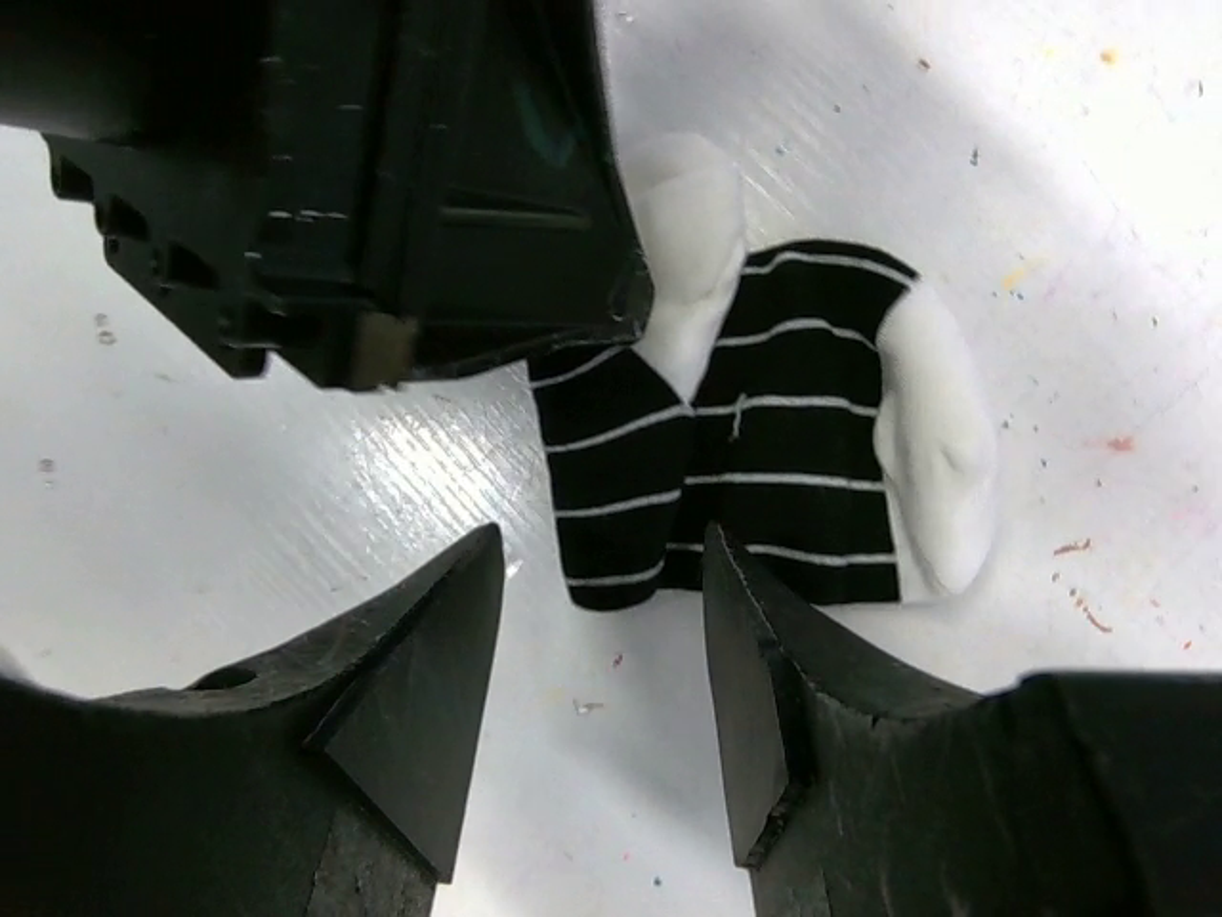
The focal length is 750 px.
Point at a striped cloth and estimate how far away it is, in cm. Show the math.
Pixel: (770, 459)
Endpoints: (542, 430), (872, 421)
Span in the image = √((872 - 542)² + (430 - 421)²) = 330 px
Real span ≈ 7.9 cm
Distance = focal length × real span / span in the image = 750 × 7.9 / 330 = 18.0 cm
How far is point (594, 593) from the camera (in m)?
0.178
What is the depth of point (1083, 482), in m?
0.180
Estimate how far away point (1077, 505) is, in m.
0.180
